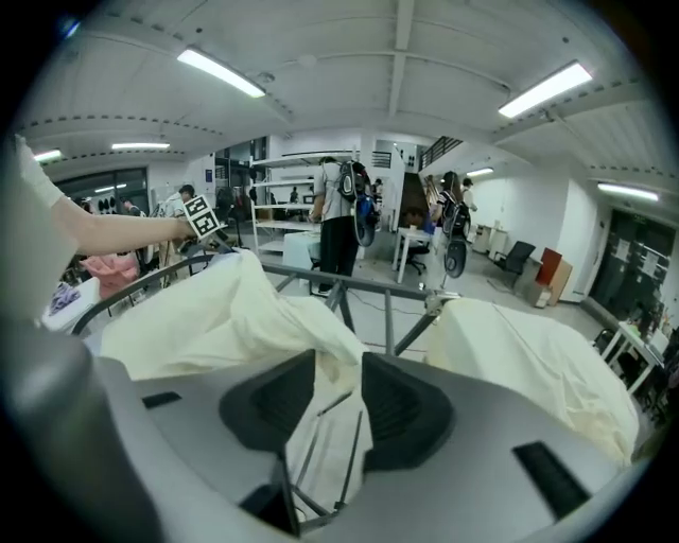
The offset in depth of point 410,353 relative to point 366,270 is -149 centimeters.
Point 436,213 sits 168 centimeters from the camera.
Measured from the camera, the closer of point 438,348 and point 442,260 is point 438,348.
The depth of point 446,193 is 151 centimeters.
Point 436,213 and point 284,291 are 207 centimeters apart.
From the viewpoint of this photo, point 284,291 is 191 centimeters away.
